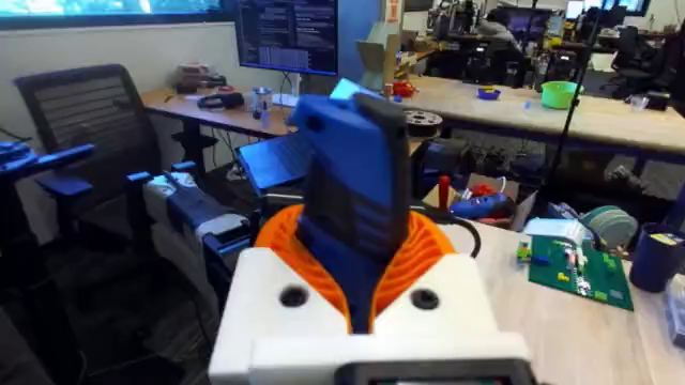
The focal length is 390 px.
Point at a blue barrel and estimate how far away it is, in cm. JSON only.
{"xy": [659, 257], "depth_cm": 65.6}
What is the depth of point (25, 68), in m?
1.743
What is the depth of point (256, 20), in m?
1.934
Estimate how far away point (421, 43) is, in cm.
426.3
